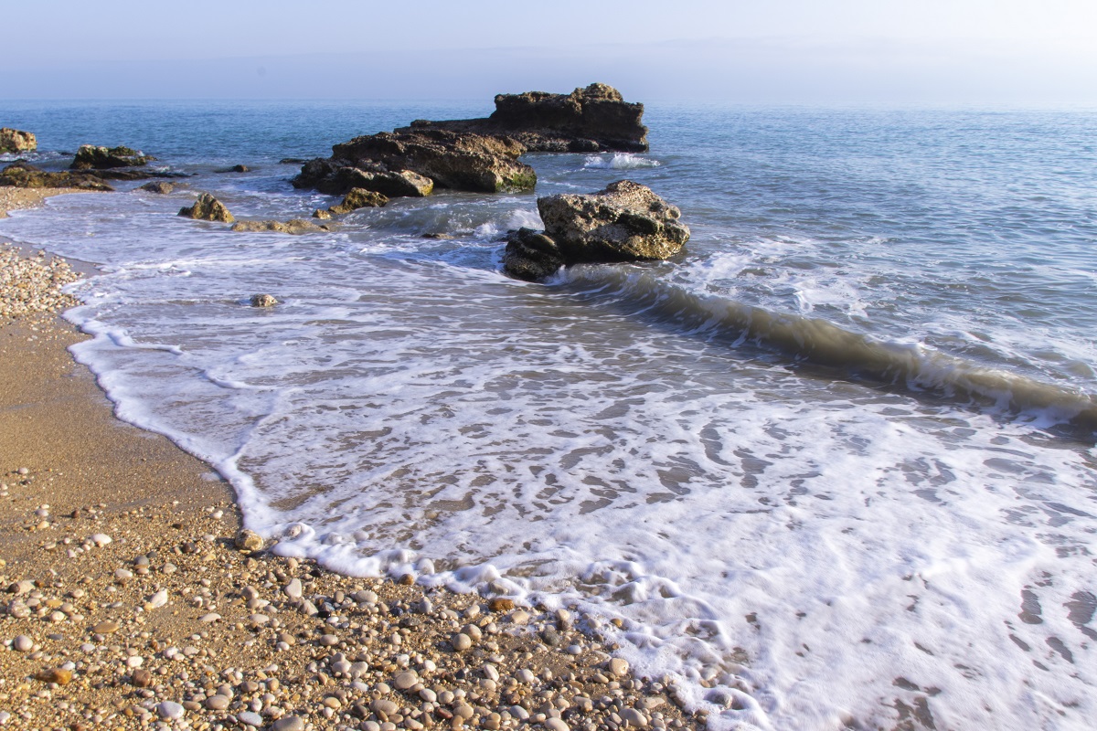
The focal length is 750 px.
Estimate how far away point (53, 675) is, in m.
2.756
